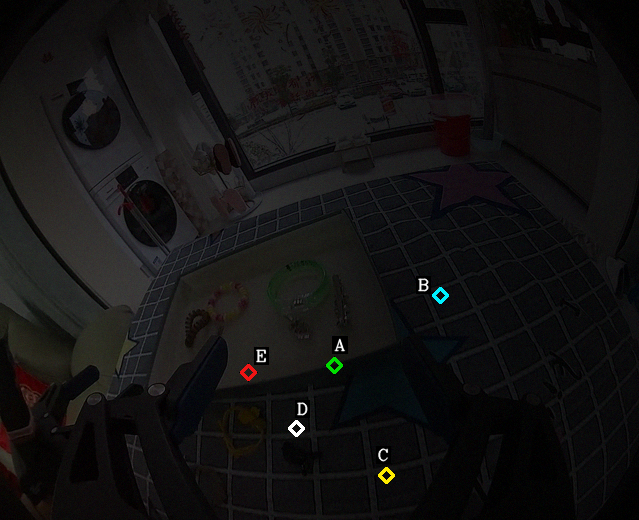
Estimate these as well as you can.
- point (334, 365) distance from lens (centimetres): 18.3
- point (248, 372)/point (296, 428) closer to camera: point (296, 428)
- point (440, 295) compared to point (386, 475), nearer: point (386, 475)
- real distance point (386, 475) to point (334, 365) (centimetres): 10.3
